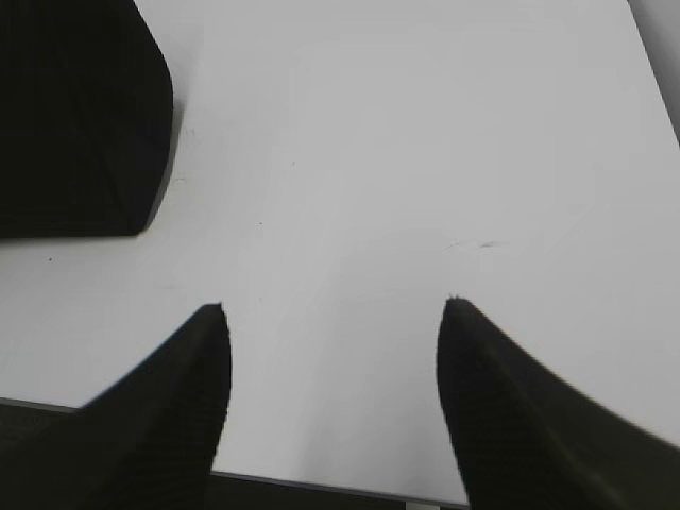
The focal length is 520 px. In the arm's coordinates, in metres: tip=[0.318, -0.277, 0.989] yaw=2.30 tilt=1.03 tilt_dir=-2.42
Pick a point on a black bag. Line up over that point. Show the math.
Black bag: at (74, 118)
Going straight down, the gripper lands at: (325, 495)
Gap right in the image ≈ -0.156 m
Gap up in the image ≈ 0.198 m
Image right, in the arm's axes = (cos(yaw), sin(yaw)) = (cos(2.30), sin(2.30)) = (-0.666, 0.746)
Image up, in the arm's axes = (-sin(yaw), cos(yaw)) = (-0.746, -0.666)
Move = gap right × image right + gap up × image up = -0.156 × (-0.666, 0.746) + 0.198 × (-0.746, -0.666) = (-0.044, -0.248) m
New position = tip + move = (0.318, -0.277) + (-0.044, -0.248) = (0.274, -0.525) m
Length of the move = √((-0.044)² + (-0.248)²) = 0.252 m
Lined up before moving (within 0.02 m)? 0.252 ≥ 0.02, so no
